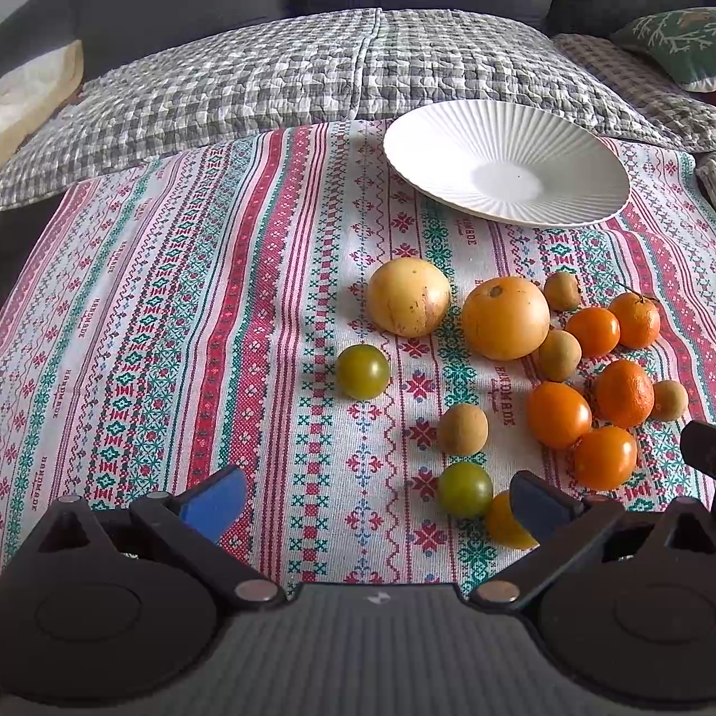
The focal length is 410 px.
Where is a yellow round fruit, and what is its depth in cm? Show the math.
Position in the image: (407, 294)
Endpoints: (368, 283), (447, 310)
Span in the image = √((447 - 368)² + (310 - 283)²) = 83 px
Physical span ≈ 4.8 cm
Distance from the camera = focal length × physical span / span in the image = 410 × 4.8 / 83 = 23.7 cm
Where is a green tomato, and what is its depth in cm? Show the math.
Position in the image: (361, 366)
Endpoints: (362, 344), (362, 400)
Span in the image = 400 - 344 = 56 px
Physical span ≈ 2.9 cm
Distance from the camera = focal length × physical span / span in the image = 410 × 2.9 / 56 = 21.2 cm
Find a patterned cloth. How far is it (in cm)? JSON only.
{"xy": [168, 336], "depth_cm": 25.6}
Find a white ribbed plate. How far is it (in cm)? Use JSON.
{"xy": [508, 162], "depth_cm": 33.3}
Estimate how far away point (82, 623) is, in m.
0.04
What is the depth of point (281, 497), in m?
0.20
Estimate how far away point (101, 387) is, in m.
0.24
